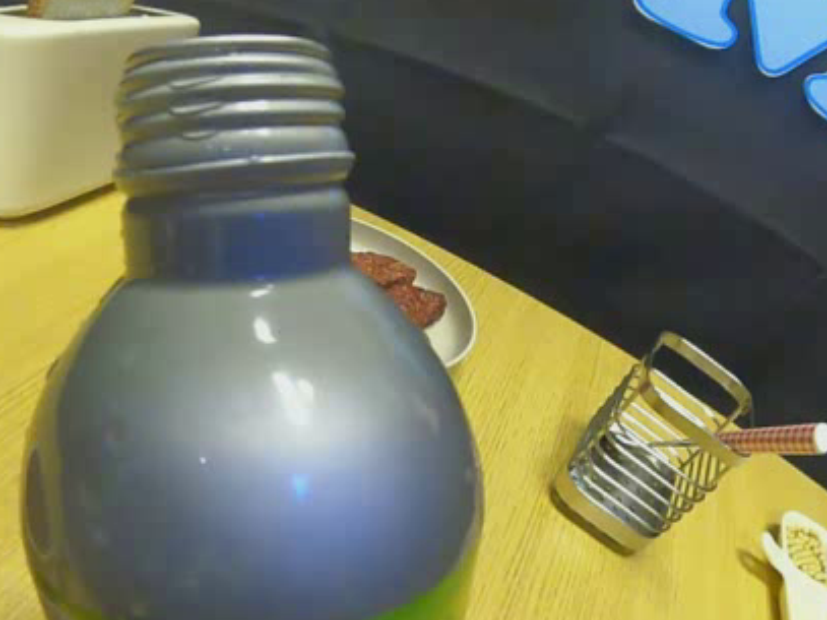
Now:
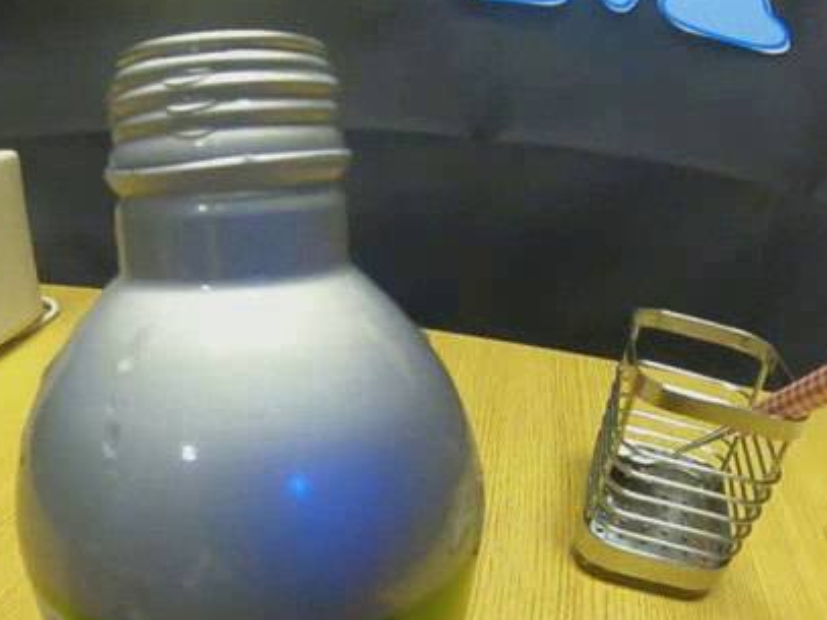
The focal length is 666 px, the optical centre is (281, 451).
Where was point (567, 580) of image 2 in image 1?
[540, 506]
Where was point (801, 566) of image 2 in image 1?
[707, 564]
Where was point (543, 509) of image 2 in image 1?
[539, 449]
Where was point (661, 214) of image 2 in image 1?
[721, 251]
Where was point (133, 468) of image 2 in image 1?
moved
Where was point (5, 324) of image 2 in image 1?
hidden
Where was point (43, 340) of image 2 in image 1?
hidden
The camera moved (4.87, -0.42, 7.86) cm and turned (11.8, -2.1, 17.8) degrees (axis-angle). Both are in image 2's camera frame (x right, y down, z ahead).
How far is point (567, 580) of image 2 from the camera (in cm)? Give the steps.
In image 1: (540, 506)
Lens distortion: too large to triangulate
Estimated depth ≈ 24.7 cm
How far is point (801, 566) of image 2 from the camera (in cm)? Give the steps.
In image 1: (707, 564)
Lens distortion: too large to triangulate
Estimated depth ≈ 23.7 cm
